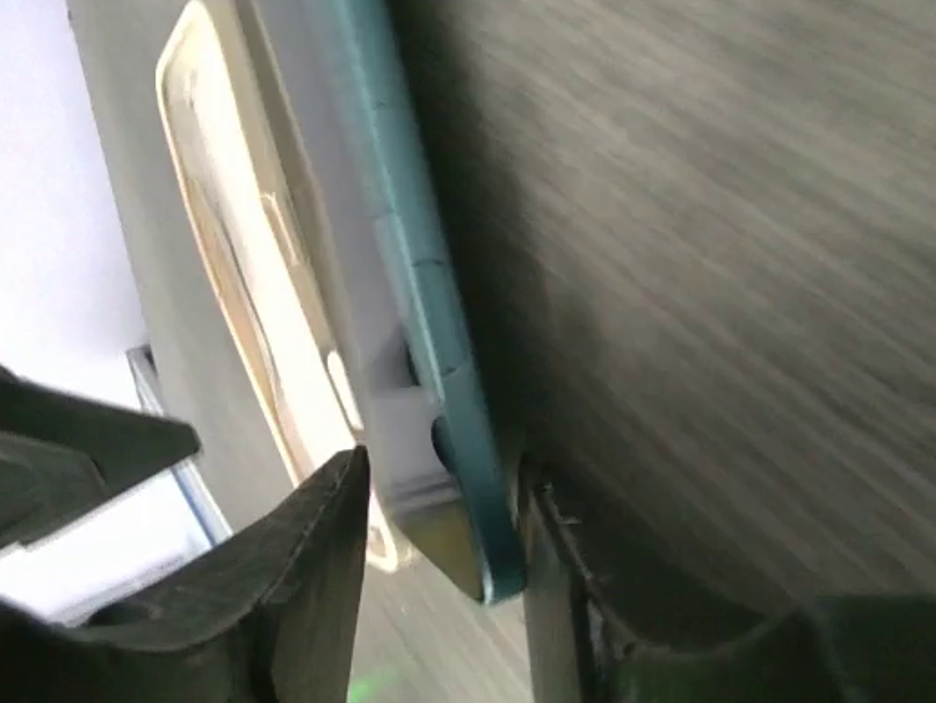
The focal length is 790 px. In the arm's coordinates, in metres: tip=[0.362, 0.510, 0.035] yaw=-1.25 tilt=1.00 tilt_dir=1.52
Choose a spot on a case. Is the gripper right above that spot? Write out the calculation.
Case: pixel (247, 254)
Going straight down, the gripper lands at: (441, 471)
Error right in the image ≈ -0.121 m
Error up in the image ≈ -0.001 m
Image right, in the arm's axes = (cos(yaw), sin(yaw)) = (cos(-1.25), sin(-1.25)) = (0.315, -0.949)
Image up, in the arm's axes = (-sin(yaw), cos(yaw)) = (0.949, 0.315)
Move = error right * image right + error up * image up = -0.121 * (0.315, -0.949) + (-0.001) * (0.949, 0.315) = (-0.039, 0.115) m
New position = tip + move = (0.362, 0.510) + (-0.039, 0.115) = (0.323, 0.625) m
Distance to move = sqrt((-0.039)^2 + 0.115^2) = 0.121 m
Lined up (within 0.02 m)? 0.121 >= 0.02, so no
